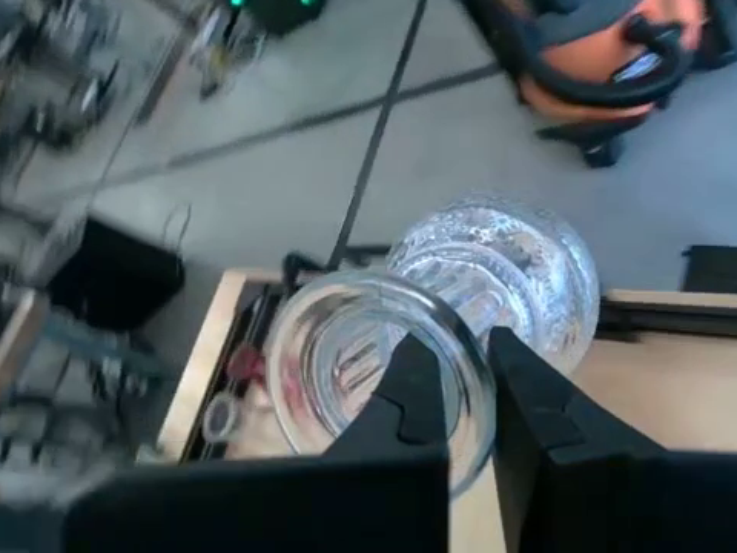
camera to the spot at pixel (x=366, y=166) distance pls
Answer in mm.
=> 2177
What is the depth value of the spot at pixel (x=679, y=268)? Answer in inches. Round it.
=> 46
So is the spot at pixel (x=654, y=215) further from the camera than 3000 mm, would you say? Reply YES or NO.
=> NO
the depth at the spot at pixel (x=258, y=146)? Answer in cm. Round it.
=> 292
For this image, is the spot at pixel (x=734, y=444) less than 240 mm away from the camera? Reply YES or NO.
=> NO
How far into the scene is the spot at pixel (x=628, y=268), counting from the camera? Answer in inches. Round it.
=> 49
